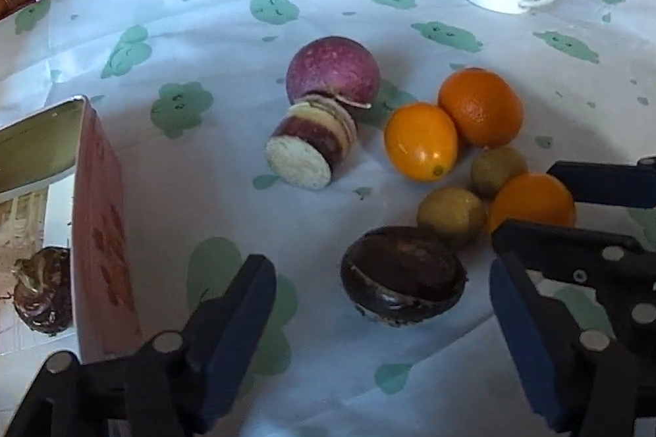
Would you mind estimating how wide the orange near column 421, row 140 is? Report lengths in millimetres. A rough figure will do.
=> The orange near column 421, row 140 has a width of 34mm.
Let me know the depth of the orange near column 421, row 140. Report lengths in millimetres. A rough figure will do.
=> Looking through the camera, the orange near column 421, row 140 is about 182mm away.
